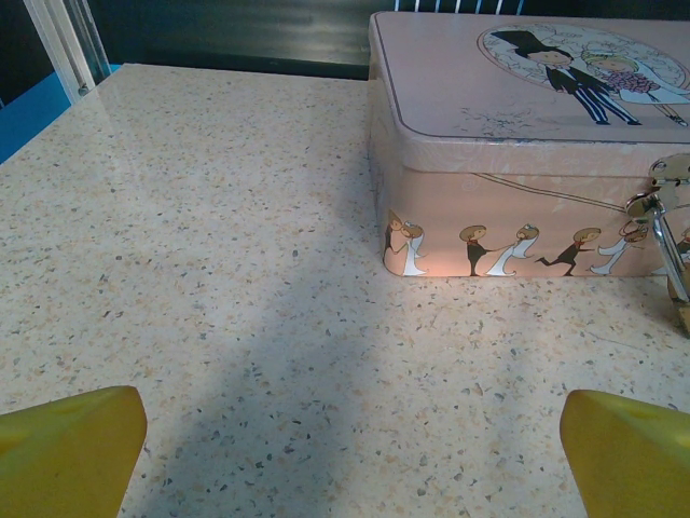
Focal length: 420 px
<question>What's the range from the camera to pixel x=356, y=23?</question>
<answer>approx. 15.7 inches</answer>
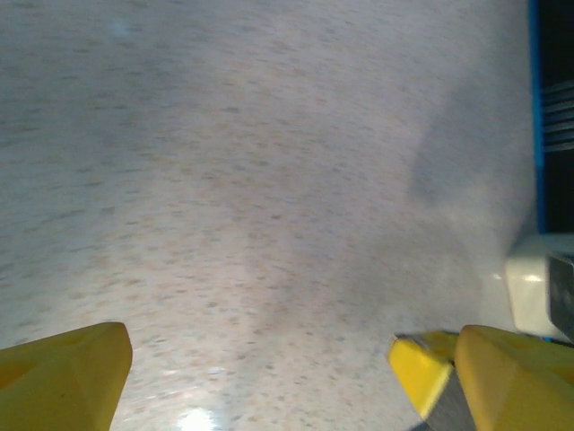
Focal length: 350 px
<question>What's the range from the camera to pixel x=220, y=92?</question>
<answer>approx. 8.4 inches</answer>
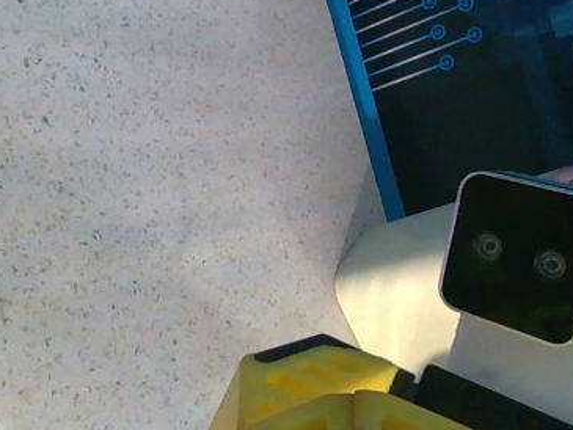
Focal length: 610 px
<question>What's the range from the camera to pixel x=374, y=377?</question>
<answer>approx. 6.0 inches</answer>
